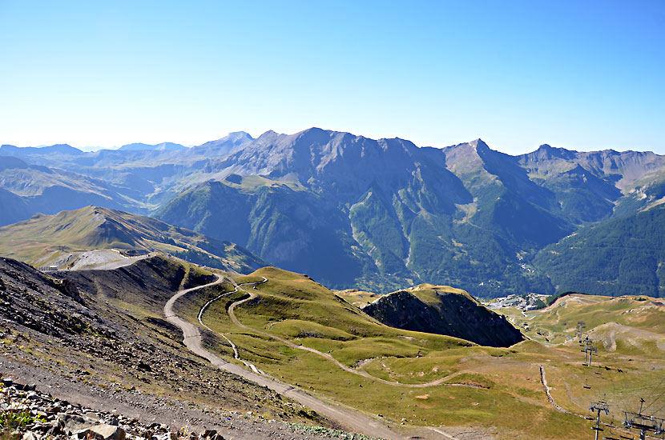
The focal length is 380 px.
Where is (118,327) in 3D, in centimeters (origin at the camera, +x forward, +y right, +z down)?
(6962, -3947, 1992)

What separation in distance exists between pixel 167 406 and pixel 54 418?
19501mm

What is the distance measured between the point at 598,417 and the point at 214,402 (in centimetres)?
7981

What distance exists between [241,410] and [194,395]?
6.60 metres

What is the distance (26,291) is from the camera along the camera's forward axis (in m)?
60.6

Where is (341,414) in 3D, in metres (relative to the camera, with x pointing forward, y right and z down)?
(76.00, 1.86, 39.36)

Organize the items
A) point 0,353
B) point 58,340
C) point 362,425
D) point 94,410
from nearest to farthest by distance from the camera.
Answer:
point 94,410, point 0,353, point 58,340, point 362,425

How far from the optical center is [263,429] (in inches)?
1686

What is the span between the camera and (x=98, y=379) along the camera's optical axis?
39.2m

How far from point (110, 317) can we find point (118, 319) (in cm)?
182

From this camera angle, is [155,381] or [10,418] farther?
[155,381]

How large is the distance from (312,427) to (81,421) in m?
34.1

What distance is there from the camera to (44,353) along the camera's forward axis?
131ft

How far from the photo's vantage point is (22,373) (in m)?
32.8

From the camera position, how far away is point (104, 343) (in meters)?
55.2

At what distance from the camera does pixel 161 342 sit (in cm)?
7888

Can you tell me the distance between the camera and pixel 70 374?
37.4 metres

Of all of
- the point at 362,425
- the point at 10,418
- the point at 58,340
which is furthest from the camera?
the point at 362,425

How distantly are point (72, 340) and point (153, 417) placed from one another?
23.6m

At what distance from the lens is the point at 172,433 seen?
987 inches

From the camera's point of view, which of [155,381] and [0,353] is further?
[155,381]

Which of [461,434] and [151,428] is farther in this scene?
[461,434]

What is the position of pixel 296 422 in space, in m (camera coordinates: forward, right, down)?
(54.41, -5.15, 29.34)
